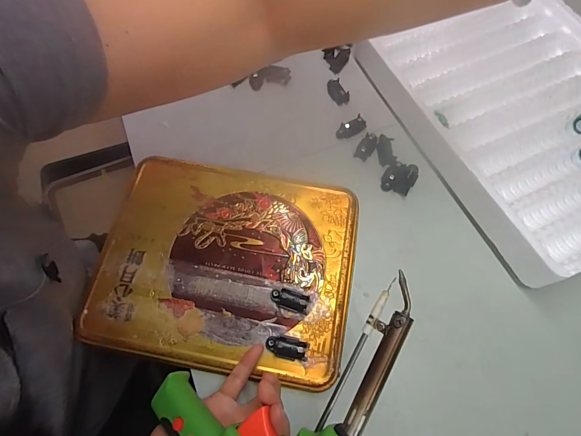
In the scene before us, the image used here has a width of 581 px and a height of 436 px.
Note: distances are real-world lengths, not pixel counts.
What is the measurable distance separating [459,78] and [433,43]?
2.35 inches

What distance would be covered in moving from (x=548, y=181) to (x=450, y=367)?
214mm

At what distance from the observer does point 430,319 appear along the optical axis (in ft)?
1.041

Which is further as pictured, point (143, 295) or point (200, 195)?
point (200, 195)

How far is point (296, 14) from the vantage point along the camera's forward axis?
236 millimetres

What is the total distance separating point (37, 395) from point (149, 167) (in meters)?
0.221

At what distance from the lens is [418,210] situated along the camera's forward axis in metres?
0.360

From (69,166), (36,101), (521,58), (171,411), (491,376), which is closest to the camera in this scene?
(36,101)

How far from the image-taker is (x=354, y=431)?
20.6cm

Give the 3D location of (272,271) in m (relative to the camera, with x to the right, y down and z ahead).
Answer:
(-0.018, 0.050, 0.321)

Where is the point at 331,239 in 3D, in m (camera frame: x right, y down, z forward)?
(0.040, 0.021, 0.336)

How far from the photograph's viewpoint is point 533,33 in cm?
41.7

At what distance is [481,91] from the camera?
1.265 ft

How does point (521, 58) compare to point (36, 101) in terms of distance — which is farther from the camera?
point (521, 58)

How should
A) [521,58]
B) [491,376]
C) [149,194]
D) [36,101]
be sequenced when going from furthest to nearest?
[521,58], [149,194], [491,376], [36,101]

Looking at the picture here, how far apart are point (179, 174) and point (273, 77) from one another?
0.570 feet

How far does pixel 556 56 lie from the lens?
40.5 centimetres

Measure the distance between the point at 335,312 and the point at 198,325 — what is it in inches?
4.84

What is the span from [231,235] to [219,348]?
0.105m

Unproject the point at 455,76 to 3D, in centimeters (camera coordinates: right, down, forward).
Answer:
(18.9, -16.3, 39.3)

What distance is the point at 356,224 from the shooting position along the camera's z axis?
342 millimetres

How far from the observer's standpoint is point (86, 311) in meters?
0.306

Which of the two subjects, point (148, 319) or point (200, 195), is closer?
point (148, 319)
